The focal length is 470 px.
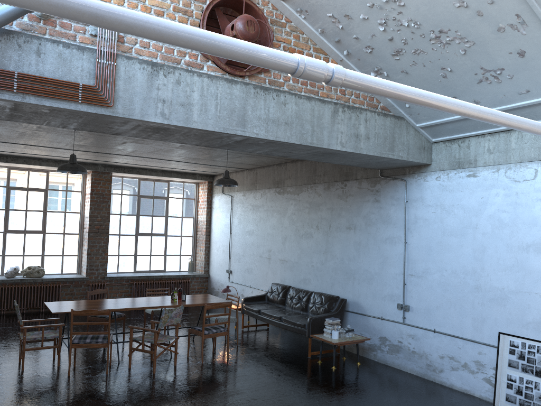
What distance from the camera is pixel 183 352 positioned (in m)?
8.48

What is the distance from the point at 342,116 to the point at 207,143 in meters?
1.91

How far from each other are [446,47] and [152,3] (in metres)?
3.47

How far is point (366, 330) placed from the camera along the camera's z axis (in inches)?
339

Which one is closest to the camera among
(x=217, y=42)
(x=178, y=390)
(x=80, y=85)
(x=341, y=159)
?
(x=217, y=42)

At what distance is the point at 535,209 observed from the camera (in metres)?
6.14

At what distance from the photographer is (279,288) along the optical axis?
34.4 ft

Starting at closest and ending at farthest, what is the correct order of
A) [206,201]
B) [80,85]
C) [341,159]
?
[80,85] < [341,159] < [206,201]

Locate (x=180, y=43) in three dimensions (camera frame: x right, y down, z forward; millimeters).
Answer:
(-376, -666, 1958)

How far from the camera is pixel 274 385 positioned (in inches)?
271

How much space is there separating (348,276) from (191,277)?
21.3ft

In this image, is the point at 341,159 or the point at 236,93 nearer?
the point at 236,93

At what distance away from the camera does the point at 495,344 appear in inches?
256

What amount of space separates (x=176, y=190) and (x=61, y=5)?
13.3 metres

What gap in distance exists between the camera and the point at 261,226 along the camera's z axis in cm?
1197

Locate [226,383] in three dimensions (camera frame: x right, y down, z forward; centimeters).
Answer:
(-65, 266, 692)

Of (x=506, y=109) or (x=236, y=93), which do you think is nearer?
(x=236, y=93)

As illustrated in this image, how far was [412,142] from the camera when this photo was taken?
290 inches

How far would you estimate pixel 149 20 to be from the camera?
73.4 inches

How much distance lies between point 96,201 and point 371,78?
11594 mm

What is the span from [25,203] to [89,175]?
1.80 meters

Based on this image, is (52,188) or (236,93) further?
(52,188)

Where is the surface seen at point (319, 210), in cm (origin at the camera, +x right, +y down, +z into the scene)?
(105, 16, 998)
